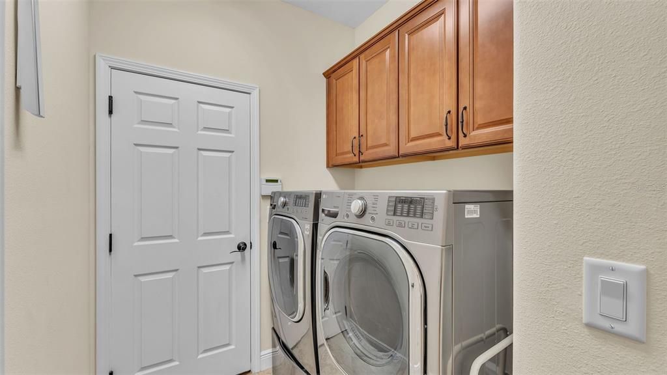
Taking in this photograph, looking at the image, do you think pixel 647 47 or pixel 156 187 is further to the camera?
pixel 156 187

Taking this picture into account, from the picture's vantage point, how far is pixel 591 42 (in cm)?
49

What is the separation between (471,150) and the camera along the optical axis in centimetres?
155

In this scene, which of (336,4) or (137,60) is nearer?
(137,60)

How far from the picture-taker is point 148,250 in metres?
1.86

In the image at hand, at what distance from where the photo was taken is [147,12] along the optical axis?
1.87 metres

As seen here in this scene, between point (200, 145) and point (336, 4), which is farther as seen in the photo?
point (336, 4)

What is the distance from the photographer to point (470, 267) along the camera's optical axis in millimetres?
1017

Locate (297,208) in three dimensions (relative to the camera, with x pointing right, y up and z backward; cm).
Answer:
(-21, -12, -174)

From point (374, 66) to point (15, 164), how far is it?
186cm

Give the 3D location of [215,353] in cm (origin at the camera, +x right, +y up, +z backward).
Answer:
(-80, -113, -206)

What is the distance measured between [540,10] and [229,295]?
2.20m

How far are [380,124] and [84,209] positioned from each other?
171 centimetres

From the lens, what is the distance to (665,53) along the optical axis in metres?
0.43

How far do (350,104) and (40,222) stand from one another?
186cm

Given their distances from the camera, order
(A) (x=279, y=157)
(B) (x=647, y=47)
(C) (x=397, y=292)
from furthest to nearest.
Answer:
1. (A) (x=279, y=157)
2. (C) (x=397, y=292)
3. (B) (x=647, y=47)

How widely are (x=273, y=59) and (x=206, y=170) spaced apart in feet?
3.26

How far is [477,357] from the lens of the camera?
1.04 metres

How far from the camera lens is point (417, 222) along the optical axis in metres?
1.02

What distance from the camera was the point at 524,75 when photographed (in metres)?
0.58

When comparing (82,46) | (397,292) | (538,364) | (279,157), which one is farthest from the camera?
(279,157)

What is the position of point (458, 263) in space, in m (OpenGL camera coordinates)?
(0.40, -0.24, -0.97)

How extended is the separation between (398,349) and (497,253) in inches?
19.8
